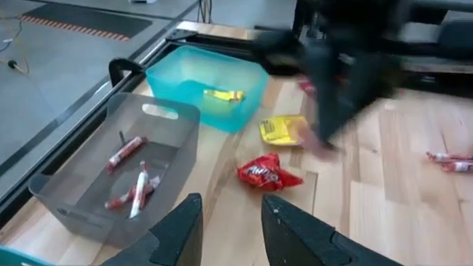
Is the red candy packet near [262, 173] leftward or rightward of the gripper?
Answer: right
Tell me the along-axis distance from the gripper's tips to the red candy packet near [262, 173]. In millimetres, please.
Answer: 259
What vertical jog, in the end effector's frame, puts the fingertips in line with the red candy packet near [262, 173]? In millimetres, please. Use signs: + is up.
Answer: -101
